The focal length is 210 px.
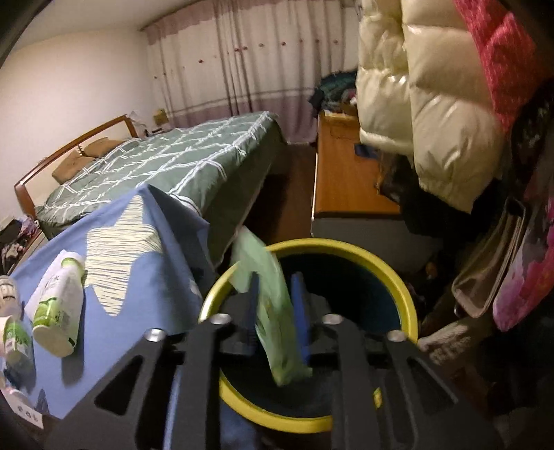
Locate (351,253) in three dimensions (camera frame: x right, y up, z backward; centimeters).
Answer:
(10.0, -3.5, -26.4)

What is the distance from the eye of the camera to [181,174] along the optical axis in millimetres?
867

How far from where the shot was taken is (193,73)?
7.660 ft

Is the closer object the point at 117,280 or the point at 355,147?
the point at 117,280

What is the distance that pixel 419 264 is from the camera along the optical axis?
1.852 ft

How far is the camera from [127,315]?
0.166 meters

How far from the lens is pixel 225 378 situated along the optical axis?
0.163 metres

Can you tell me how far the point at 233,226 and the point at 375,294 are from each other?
0.885m

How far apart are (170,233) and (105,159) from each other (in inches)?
86.39

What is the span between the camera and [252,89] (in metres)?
2.422

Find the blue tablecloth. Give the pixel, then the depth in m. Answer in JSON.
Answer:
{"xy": [145, 277], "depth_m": 0.206}

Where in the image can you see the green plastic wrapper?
[273,305]

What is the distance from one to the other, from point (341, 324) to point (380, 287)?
200 mm

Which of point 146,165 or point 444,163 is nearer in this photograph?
point 444,163

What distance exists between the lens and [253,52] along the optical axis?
2.082 metres

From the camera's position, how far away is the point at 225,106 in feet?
8.581

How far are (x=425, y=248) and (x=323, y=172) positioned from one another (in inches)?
17.29

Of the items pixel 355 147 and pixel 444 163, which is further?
pixel 355 147

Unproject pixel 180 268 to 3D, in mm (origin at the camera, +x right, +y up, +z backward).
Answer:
(-154, -69, -318)

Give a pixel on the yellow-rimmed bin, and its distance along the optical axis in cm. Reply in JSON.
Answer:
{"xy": [398, 287], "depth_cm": 20.8}

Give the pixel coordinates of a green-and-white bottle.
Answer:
(58, 305)
